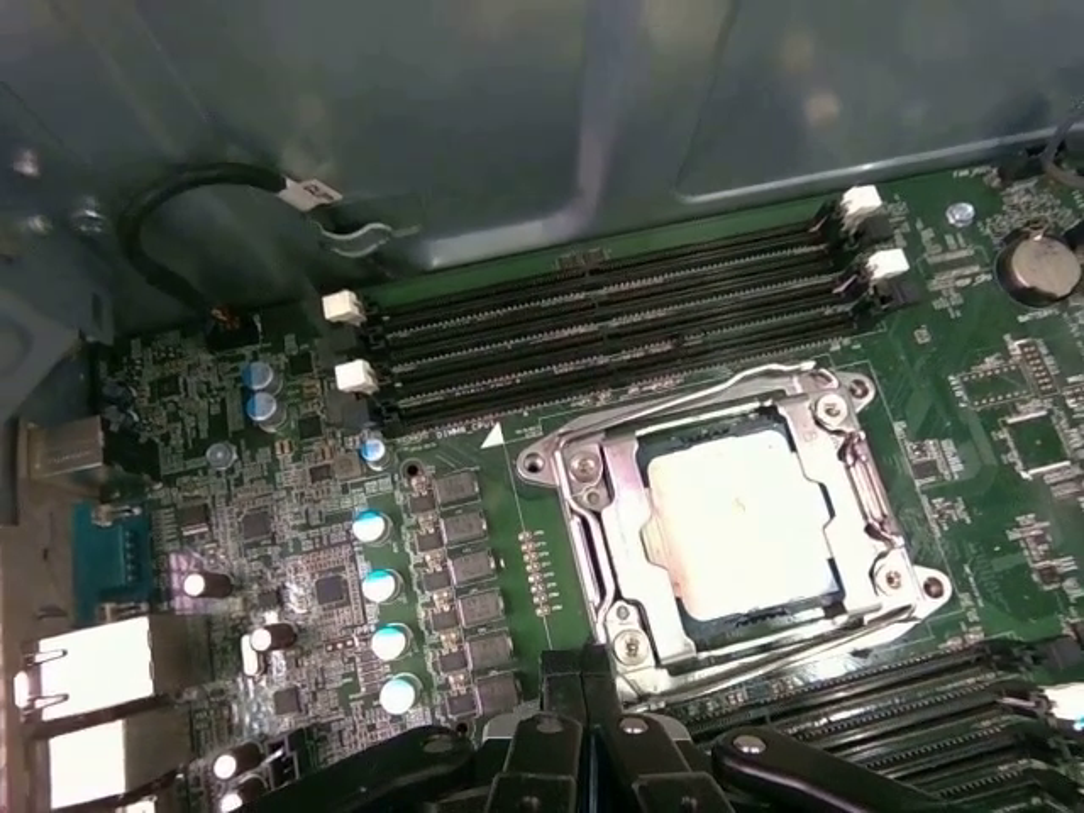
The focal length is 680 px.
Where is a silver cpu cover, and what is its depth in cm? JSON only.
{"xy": [739, 546], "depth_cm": 16.9}
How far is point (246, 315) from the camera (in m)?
0.192
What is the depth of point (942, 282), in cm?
20.0
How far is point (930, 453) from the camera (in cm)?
18.5
